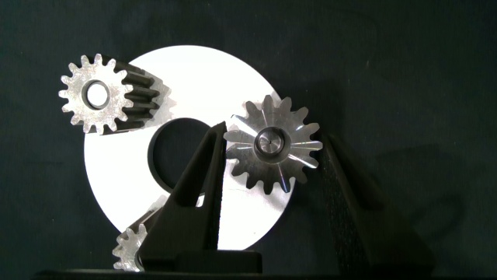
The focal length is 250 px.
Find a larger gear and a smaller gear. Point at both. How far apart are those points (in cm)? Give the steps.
Larger gear: at (273, 145), depth ≈ 12.1 cm
Smaller gear: at (130, 239), depth ≈ 13.8 cm
Difference in the image plane ≈ 9.3 cm
Depth difference = 13.8 − 12.1 = 1.7 cm
Total distance = √(difference in the image plane² + depth difference²) = √(9.3² + 1.7²) = 9.5 cm
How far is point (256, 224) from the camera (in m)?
0.160
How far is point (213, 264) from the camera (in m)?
0.061
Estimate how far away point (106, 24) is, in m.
0.160
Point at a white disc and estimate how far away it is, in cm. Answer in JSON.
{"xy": [213, 82], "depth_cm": 15.3}
